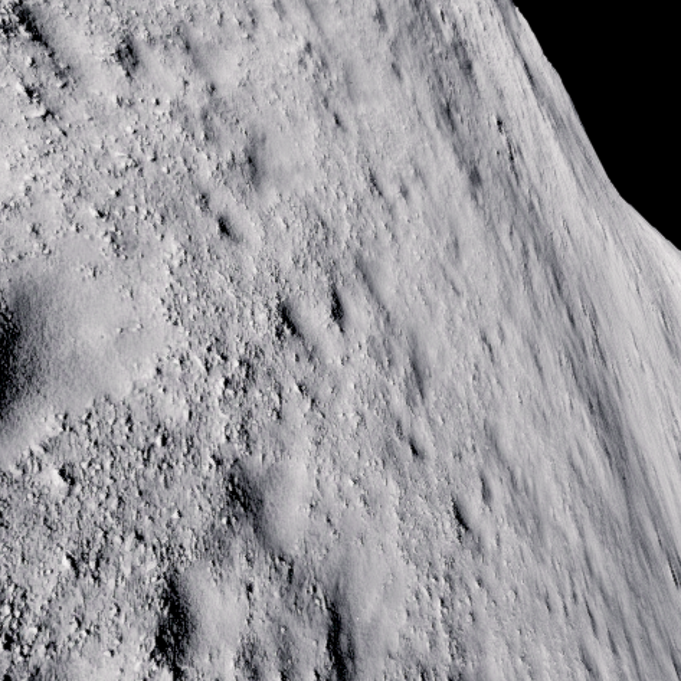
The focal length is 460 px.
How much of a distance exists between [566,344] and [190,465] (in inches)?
537

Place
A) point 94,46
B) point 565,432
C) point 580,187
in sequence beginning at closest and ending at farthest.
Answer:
1. point 94,46
2. point 565,432
3. point 580,187

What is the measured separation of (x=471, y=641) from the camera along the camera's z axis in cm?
656

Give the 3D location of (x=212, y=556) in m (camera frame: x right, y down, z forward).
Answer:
(-1.13, 1.86, 4.09)

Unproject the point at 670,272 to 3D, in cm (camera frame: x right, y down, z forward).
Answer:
(2774, -597, 4114)

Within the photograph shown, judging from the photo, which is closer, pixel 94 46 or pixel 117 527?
pixel 117 527

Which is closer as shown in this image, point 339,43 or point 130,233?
point 130,233

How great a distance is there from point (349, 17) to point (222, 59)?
5.27 metres

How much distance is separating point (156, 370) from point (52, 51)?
136 inches

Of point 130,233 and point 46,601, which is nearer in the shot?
point 46,601

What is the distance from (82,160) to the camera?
4192mm

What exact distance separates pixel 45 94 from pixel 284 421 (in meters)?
4.12

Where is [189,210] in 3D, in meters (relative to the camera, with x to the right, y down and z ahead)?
(-1.74, -1.49, 5.03)

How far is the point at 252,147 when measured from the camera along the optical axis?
6.24 metres

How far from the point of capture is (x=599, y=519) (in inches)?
478

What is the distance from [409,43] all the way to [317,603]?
13.6 m

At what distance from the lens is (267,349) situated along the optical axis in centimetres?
532

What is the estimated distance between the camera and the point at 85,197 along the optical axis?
411 cm

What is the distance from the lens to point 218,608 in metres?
3.99

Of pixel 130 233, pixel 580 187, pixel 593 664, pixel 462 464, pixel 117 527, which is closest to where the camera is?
pixel 117 527

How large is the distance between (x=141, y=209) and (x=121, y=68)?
1838 millimetres

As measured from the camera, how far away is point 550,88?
124 ft

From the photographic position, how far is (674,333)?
34.3 meters
